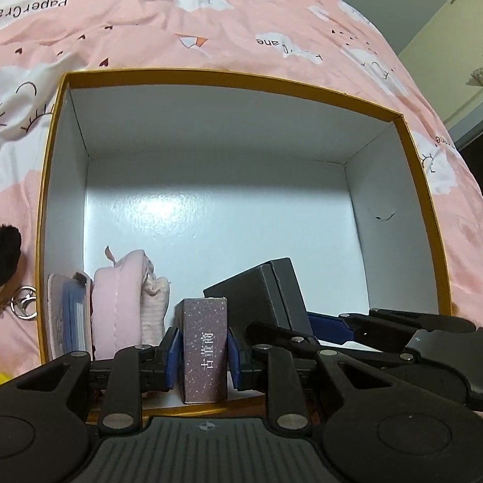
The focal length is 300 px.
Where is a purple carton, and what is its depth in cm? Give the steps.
Location: (206, 349)
Endpoints: (204, 297), (206, 402)
Size in the image = √((206 - 204)² + (402 - 297)²) = 105 px
Physical size ≈ 5.3 cm
Depth = focal length × physical size / size in the image = 300 × 5.3 / 105 = 15.1 cm
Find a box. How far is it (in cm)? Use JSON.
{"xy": [54, 158], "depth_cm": 15.5}
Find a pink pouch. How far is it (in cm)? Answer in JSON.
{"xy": [113, 305], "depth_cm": 13.4}
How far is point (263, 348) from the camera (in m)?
0.110
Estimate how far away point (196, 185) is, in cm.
28.2
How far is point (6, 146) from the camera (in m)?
0.238
